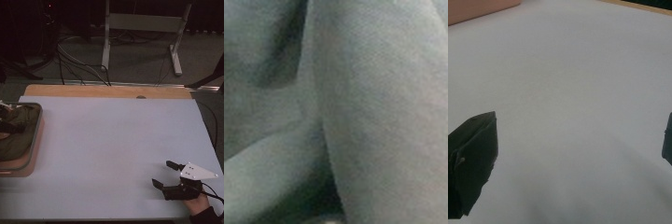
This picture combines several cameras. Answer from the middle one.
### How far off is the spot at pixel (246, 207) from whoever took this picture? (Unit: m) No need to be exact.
0.09 meters.

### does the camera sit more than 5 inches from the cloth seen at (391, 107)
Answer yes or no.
No.

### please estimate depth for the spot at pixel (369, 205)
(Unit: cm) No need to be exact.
6 centimeters.

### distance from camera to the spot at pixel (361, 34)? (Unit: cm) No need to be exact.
6 centimeters.

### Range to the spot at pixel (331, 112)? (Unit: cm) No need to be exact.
7 centimeters.

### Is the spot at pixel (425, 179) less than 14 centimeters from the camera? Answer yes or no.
Yes.

